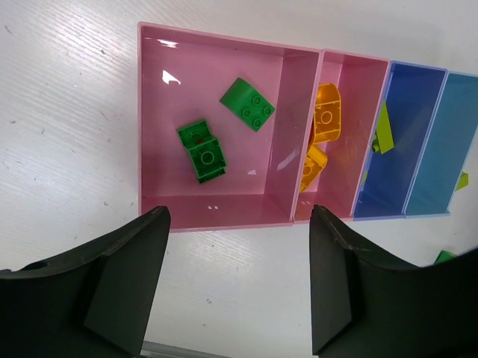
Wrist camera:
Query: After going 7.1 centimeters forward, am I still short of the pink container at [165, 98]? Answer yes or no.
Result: Yes
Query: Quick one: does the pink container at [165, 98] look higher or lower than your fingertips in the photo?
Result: Higher
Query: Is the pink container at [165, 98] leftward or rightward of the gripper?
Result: Left
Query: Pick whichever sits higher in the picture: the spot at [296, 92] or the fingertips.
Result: The spot at [296, 92]
